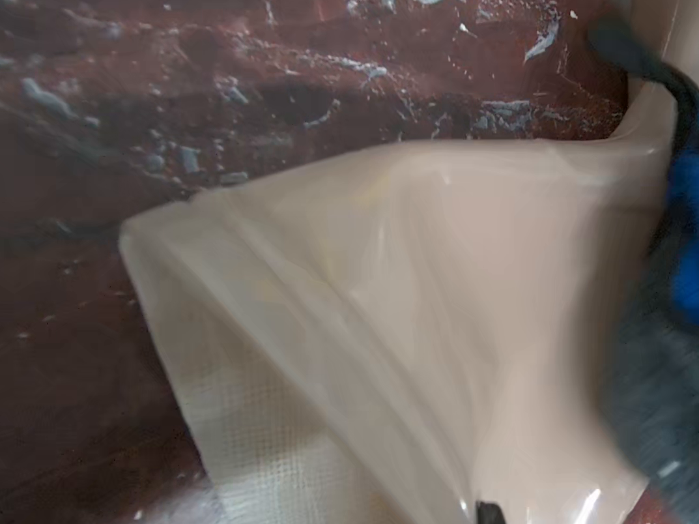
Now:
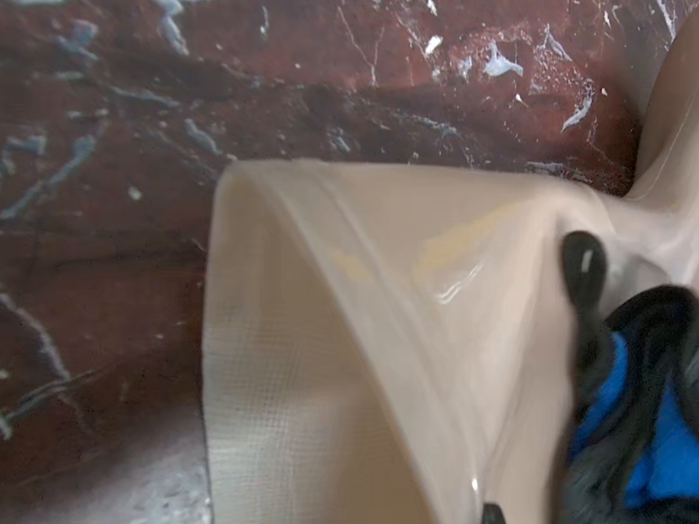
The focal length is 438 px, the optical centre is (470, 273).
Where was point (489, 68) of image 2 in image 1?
out of view
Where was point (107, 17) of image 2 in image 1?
out of view
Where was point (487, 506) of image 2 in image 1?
on the gripper
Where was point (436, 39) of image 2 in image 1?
out of view
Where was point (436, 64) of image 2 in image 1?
out of view
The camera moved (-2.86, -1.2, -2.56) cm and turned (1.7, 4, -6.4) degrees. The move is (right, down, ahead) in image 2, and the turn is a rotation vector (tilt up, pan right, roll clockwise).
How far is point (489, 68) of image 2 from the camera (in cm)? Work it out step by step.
Same point in image 1: out of view, so can't triangulate
Estimated depth ≈ 20.0 cm
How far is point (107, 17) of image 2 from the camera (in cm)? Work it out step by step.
Same point in image 1: out of view, so can't triangulate
Estimated depth ≈ 11.4 cm
